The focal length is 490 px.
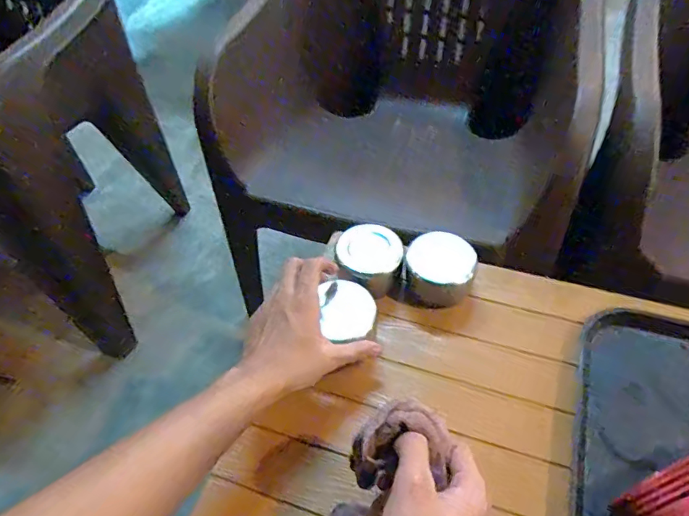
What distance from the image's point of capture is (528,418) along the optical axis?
1.600 ft

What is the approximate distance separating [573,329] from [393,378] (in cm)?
20.7

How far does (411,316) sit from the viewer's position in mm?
579

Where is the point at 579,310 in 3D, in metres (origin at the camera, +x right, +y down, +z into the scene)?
(0.266, 0.060, 0.541)

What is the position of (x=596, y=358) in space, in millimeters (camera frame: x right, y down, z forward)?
(266, 107, 507)

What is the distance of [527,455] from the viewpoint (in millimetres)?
456

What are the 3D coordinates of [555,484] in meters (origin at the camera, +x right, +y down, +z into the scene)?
(0.191, 0.205, 0.434)

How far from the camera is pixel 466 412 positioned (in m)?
0.497

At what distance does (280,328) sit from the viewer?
1.521 feet

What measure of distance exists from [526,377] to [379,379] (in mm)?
160

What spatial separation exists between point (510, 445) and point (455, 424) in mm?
55

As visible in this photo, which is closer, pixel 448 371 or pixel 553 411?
pixel 553 411

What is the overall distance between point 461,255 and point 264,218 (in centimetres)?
39.5

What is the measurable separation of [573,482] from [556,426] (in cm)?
5.4

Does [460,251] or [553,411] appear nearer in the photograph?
[553,411]

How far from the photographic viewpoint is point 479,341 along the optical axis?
1.841 feet

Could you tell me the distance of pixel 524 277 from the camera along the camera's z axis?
0.590 meters

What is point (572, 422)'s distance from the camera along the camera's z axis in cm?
46.9

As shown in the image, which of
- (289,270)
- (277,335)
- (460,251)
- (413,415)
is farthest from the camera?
(460,251)

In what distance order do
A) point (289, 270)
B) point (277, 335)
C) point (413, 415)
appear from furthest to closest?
point (289, 270) → point (277, 335) → point (413, 415)

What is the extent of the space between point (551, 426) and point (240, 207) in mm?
583

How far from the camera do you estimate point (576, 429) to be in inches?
18.26

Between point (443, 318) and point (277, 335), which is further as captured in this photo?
point (443, 318)
